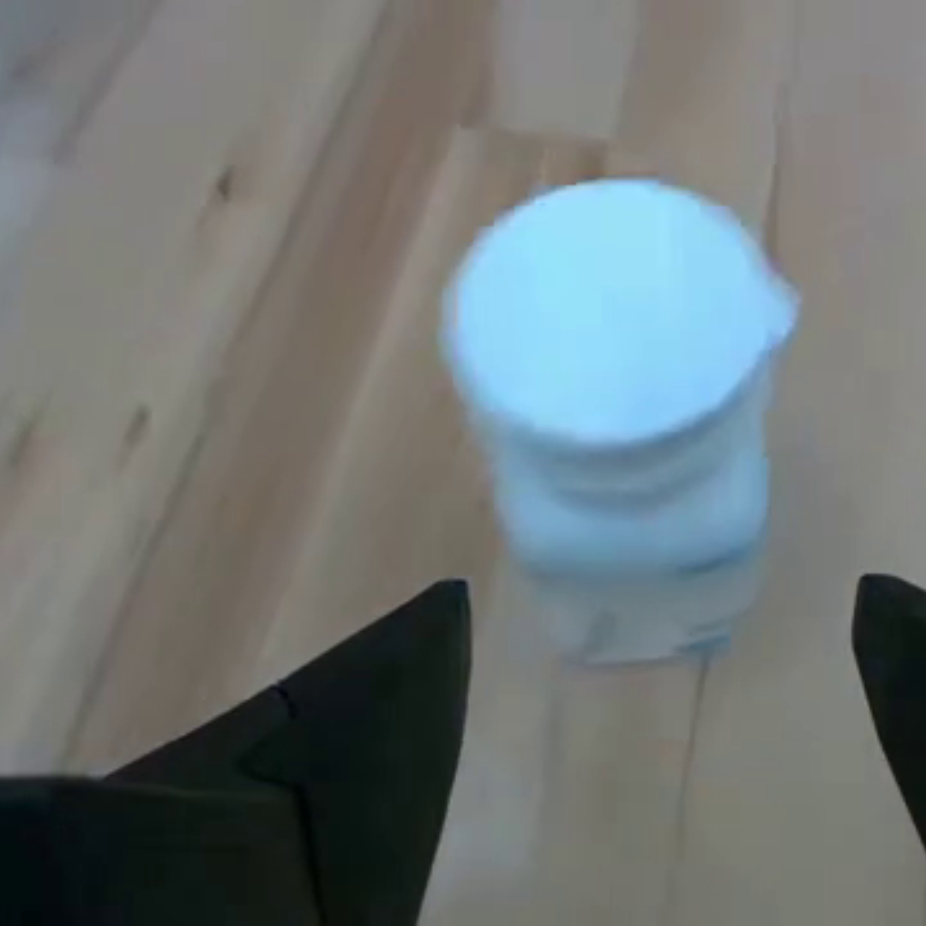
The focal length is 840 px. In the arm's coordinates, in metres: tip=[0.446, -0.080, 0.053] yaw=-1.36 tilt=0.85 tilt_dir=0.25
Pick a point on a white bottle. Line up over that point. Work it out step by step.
White bottle: at (616, 410)
Going straight down, the gripper lands at: (653, 712)
Gap right in the picture: about -0.004 m
Gap up in the picture: about 0.013 m
Picture right, in the arm's axes = (cos(yaw), sin(yaw)) = (cos(-1.36), sin(-1.36)) = (0.209, -0.978)
Picture up, in the arm's axes = (-sin(yaw), cos(yaw)) = (0.978, 0.209)
Move = gap right * picture right + gap up * picture up = -0.004 * (0.209, -0.978) + 0.013 * (0.978, 0.209) = (0.012, 0.007) m
Goal = tip + move = (0.446, -0.080) + (0.012, 0.007) = (0.458, -0.073) m
Distance to move = sqrt(0.012^2 + 0.007^2) = 0.014 m
Lined up before the move (within 0.02 m)? 0.014 < 0.02, so yes
